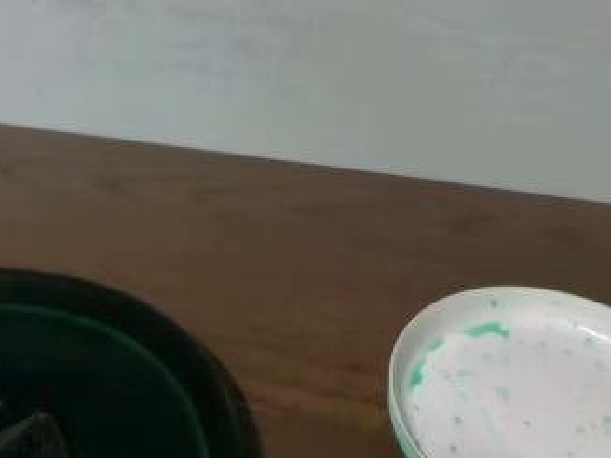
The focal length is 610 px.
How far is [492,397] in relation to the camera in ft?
1.066

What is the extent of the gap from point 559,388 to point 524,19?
0.339 m

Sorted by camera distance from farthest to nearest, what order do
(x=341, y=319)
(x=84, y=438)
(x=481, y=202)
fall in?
(x=481, y=202) → (x=341, y=319) → (x=84, y=438)

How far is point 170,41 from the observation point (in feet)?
2.002

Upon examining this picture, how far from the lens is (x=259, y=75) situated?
0.602m

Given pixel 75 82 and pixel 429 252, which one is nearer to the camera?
pixel 429 252

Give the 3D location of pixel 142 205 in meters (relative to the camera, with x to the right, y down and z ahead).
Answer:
(-0.142, -0.020, 0.545)

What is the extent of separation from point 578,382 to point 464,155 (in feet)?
0.991

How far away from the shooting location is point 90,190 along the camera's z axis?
568mm

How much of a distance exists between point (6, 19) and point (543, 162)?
1.845ft

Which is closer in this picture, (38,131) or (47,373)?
(47,373)

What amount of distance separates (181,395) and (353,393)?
95mm

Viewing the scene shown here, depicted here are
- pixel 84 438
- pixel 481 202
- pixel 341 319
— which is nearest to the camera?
pixel 84 438

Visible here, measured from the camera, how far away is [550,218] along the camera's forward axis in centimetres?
54.7

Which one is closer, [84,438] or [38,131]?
[84,438]

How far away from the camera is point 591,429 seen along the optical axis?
306mm

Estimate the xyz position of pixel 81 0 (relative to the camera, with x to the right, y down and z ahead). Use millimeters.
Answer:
(-219, -224, 616)

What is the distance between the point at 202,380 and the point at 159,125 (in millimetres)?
385

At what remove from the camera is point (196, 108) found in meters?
0.636

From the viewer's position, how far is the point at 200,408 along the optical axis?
32.2 cm

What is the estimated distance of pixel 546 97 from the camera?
1.797ft

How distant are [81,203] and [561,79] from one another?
1.457ft

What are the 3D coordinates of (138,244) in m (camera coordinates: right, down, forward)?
(-0.129, 0.013, 0.486)
